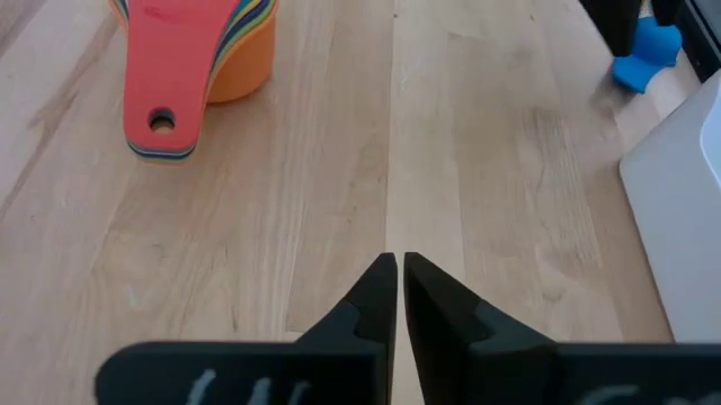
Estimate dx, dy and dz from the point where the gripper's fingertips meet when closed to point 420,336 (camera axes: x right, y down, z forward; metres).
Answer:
(0.003, 0.012, -0.025)

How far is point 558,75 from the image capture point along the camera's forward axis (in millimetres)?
303

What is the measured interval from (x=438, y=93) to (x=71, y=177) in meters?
0.229

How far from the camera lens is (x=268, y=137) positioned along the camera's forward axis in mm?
219

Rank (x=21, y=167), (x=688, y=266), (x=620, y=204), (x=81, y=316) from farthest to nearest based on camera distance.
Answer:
(x=620, y=204)
(x=688, y=266)
(x=21, y=167)
(x=81, y=316)

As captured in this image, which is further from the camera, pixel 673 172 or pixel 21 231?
pixel 673 172

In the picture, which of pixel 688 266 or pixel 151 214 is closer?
pixel 151 214

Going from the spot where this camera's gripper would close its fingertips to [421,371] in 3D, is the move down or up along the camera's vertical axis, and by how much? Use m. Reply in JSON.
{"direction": "down", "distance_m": 0.020}

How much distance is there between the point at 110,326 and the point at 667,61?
1.514 feet

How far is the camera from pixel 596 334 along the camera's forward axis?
20.1 cm

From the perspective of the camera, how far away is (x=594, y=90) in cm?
30.2

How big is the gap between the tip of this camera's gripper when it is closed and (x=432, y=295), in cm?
3.3

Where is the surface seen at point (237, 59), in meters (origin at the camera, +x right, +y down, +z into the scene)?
(-0.068, -0.082, 0.201)

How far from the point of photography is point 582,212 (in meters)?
0.239

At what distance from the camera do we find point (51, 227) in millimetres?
172

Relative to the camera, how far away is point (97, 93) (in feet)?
0.689

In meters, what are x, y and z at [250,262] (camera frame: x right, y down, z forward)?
(-0.055, 0.028, 0.183)

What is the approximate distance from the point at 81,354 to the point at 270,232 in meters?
0.094

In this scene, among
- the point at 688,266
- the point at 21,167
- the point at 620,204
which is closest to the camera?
the point at 21,167

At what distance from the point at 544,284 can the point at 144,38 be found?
0.765 feet

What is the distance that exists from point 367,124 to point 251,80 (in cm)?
7.6

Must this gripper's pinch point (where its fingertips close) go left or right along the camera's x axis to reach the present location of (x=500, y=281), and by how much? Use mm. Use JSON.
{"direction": "right", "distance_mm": 68}

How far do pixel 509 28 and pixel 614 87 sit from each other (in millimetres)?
102

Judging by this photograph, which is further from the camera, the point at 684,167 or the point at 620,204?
the point at 620,204

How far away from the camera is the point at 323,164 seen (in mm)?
218

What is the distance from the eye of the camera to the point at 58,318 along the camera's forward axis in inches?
6.12

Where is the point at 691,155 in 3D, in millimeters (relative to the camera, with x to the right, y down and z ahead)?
(191, -29, 209)
